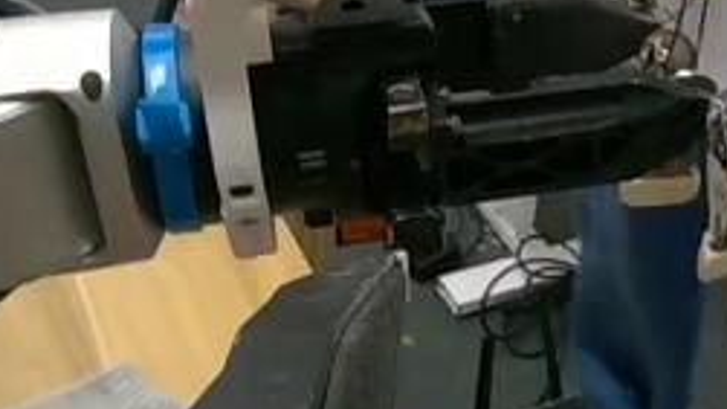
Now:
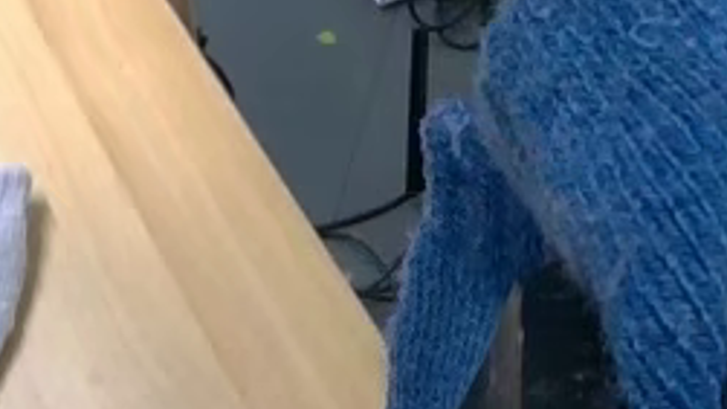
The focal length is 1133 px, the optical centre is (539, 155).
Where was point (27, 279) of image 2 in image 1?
out of view
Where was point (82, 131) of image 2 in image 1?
hidden
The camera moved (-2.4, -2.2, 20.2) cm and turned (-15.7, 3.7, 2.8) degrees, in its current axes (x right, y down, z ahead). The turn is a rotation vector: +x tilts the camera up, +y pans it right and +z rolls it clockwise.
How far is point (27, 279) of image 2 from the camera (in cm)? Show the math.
In image 1: out of view, so can't triangulate
Estimated depth ≈ 24.9 cm
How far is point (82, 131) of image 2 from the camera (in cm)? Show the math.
In image 1: hidden, so can't triangulate
Estimated depth ≈ 27.6 cm
